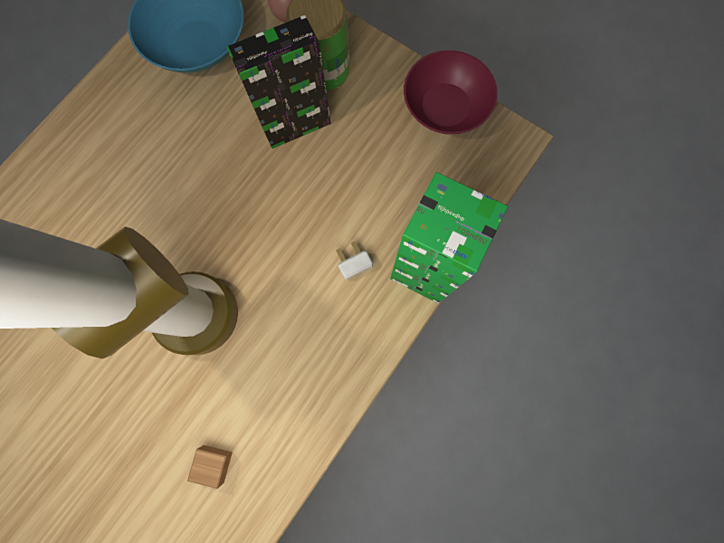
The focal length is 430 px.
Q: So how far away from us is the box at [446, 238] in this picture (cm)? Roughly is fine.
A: 37
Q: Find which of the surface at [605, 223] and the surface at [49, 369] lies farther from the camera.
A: surface at [605, 223]
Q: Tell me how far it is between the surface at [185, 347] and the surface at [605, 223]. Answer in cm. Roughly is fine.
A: 150
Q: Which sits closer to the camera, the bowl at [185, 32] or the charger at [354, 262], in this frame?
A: charger
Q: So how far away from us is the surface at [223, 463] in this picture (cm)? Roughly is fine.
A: 50
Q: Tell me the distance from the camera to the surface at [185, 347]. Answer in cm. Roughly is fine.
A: 52
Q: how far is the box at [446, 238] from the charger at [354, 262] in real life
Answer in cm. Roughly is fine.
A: 20
